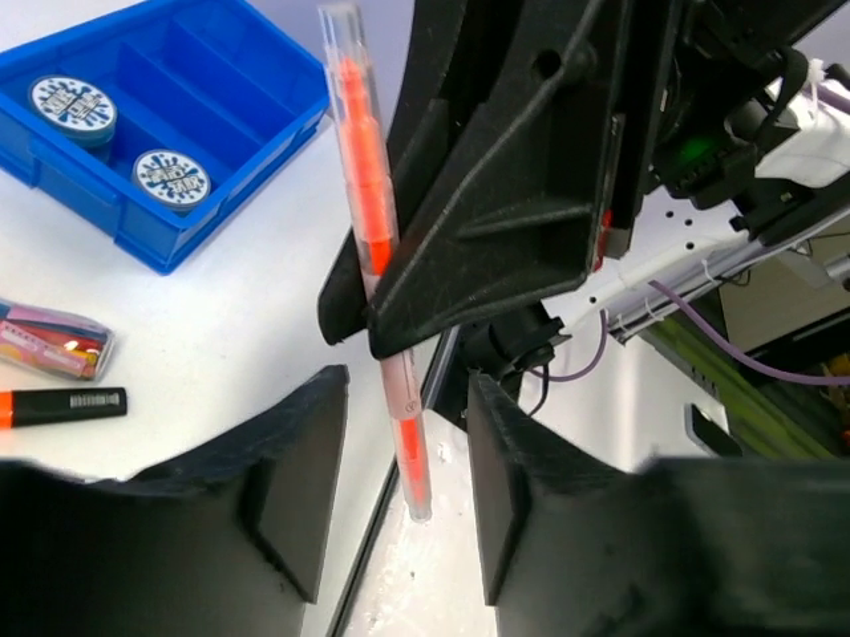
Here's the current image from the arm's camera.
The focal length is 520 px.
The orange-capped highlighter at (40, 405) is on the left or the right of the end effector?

Left, judging by the image.

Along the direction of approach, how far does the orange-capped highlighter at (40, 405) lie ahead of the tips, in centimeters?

Around 10.7 cm forward.

